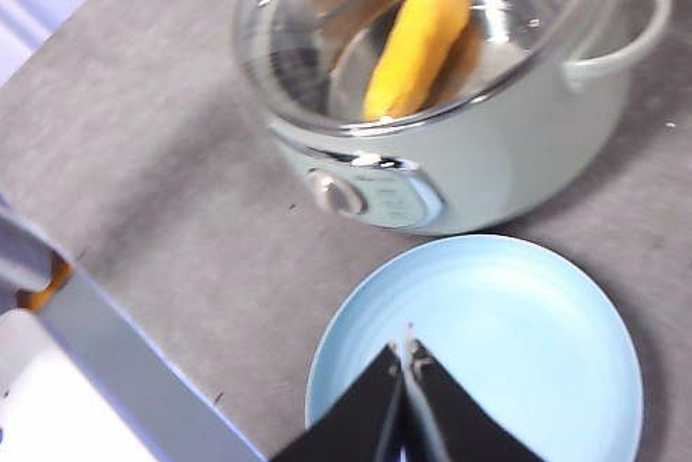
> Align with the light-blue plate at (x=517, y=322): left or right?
Right
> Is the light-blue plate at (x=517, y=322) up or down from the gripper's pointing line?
Down
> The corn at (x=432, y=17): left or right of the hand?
Right
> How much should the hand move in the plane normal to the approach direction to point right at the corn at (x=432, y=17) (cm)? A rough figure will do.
2 cm to the right, 5 cm up
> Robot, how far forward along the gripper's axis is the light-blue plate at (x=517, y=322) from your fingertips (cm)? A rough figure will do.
24 cm
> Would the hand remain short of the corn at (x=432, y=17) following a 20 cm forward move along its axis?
Yes
